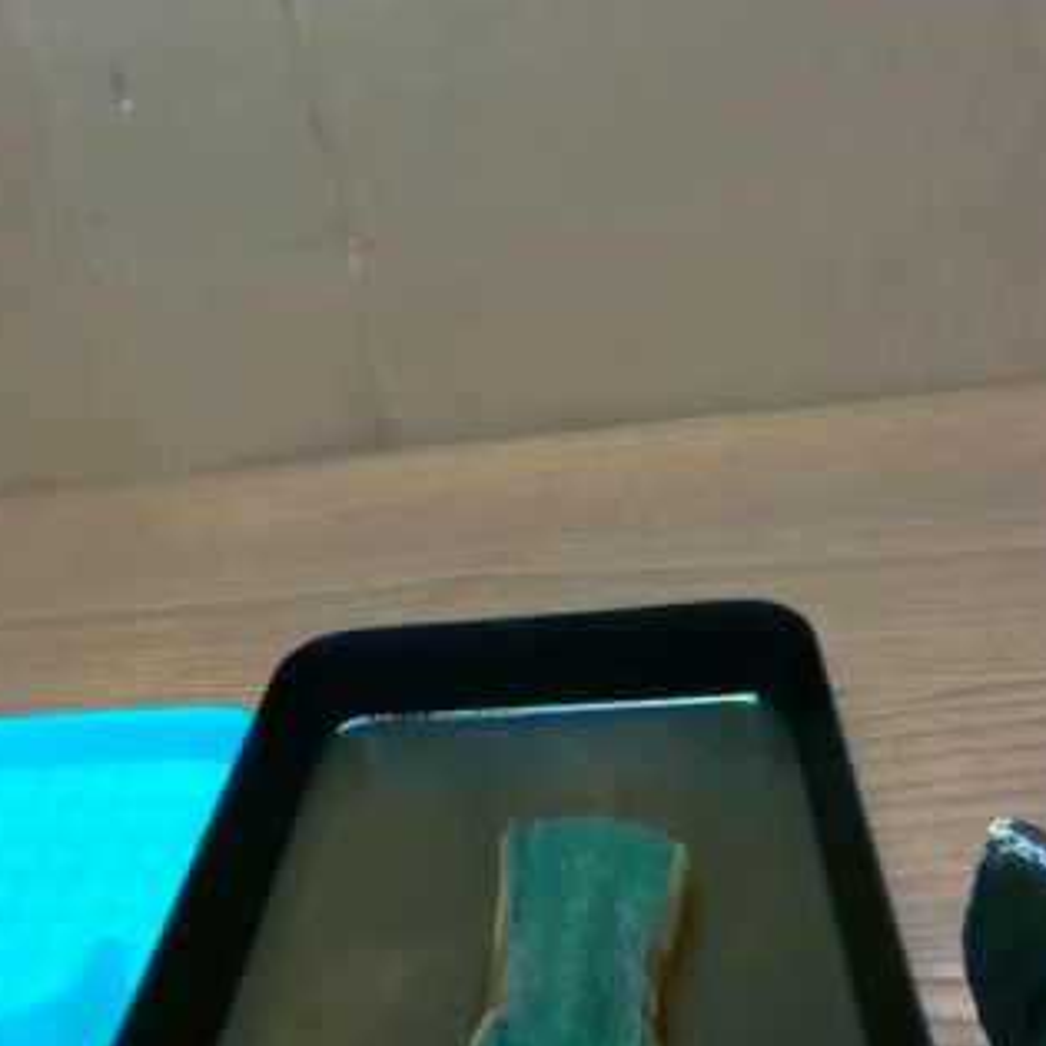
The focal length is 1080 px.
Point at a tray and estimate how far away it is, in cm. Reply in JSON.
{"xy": [642, 715], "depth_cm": 38.7}
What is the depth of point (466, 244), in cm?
60.2
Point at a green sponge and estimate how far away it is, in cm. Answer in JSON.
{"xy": [592, 868], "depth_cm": 29.1}
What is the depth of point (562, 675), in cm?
39.3
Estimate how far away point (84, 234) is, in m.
0.622
